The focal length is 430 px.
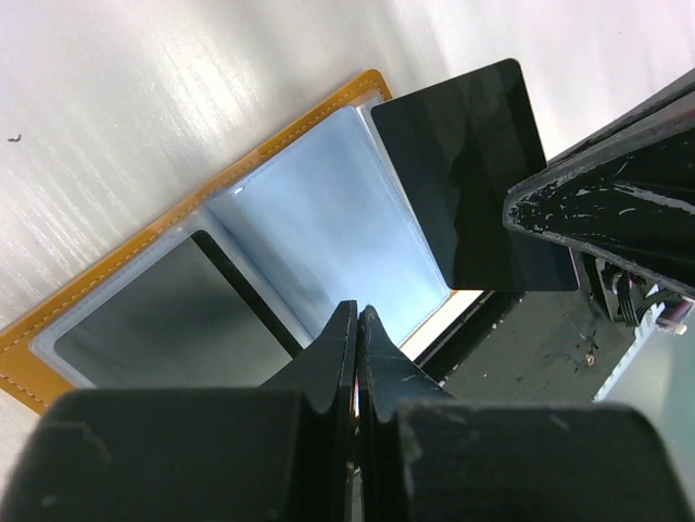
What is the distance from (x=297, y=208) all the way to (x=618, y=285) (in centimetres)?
23.1

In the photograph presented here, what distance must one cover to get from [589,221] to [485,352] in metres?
0.120

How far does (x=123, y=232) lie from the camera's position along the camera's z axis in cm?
13.0

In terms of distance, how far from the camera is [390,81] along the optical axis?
0.172 m

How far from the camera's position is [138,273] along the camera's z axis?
129 mm

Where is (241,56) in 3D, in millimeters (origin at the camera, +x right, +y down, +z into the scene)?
(-37, -68, 140)

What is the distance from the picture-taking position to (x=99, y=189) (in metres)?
0.125

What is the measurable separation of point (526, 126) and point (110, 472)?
13.2 cm

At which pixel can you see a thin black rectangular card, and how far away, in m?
[468, 174], 0.146 m

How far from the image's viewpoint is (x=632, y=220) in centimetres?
11.9

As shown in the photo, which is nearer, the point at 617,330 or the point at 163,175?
the point at 163,175

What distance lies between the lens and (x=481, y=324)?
0.229 m

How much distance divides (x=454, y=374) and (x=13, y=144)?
7.91 inches

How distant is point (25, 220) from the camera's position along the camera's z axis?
117 mm

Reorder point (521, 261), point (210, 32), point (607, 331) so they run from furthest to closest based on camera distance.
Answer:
1. point (607, 331)
2. point (521, 261)
3. point (210, 32)

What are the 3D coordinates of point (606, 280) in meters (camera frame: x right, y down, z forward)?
(0.162, 0.012, 0.269)

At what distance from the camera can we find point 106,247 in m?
0.128

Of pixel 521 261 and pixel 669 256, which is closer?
pixel 669 256
